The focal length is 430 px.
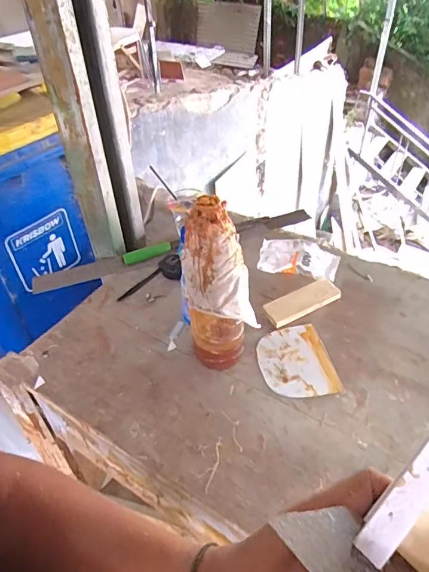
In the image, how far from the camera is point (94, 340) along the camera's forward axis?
81.0cm

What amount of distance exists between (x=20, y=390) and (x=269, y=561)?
0.634 m

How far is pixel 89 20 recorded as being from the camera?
72.2 cm

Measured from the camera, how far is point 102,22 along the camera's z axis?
0.741 metres

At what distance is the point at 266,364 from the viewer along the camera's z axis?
0.739 meters

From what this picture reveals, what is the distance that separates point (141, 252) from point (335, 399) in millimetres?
507

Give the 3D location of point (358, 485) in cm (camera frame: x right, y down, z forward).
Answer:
(8.0, 11.0, 23.8)

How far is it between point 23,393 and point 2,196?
0.558 meters

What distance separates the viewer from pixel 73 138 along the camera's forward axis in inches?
32.09

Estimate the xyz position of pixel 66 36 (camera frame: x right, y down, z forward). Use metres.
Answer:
(-0.239, -0.401, 0.691)

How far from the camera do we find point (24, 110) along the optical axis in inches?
44.57

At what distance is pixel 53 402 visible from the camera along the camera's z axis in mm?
700

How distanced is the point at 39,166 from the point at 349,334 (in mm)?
849

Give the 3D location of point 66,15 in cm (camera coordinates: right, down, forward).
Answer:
(-23.0, -42.0, 66.6)

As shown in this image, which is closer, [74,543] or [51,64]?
[74,543]

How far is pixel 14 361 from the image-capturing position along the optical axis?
29.72 inches

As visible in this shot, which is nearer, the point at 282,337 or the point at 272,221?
the point at 282,337

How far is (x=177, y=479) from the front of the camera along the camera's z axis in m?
0.597

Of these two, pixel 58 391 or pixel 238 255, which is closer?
pixel 238 255

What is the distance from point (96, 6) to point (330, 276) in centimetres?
64.0

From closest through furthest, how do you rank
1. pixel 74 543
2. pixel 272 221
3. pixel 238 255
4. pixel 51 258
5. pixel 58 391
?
1. pixel 74 543
2. pixel 238 255
3. pixel 58 391
4. pixel 272 221
5. pixel 51 258

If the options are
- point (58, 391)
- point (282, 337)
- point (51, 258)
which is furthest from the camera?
point (51, 258)

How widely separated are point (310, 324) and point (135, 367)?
1.072ft
